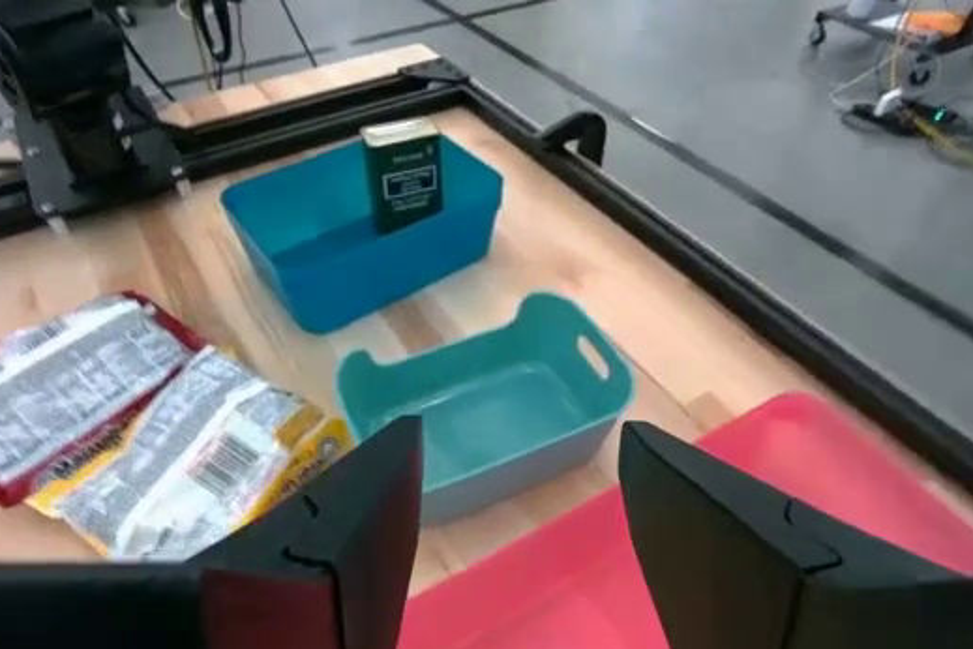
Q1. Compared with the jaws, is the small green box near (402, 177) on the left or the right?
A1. left

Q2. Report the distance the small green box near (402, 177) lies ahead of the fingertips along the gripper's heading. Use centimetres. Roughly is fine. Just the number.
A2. 40

